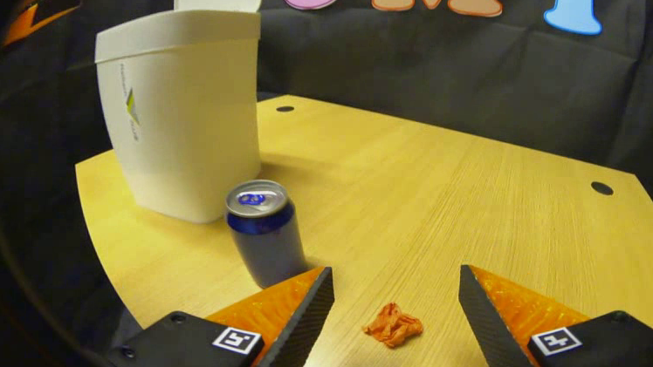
* **distance camera to pixel 592,167 (centimeters):** 45
* **distance from camera to the bin at 182,115 (centimeters):** 28
* **more distant of the small crumpled orange paper at 394,326 / pixel 341,44:** pixel 341,44
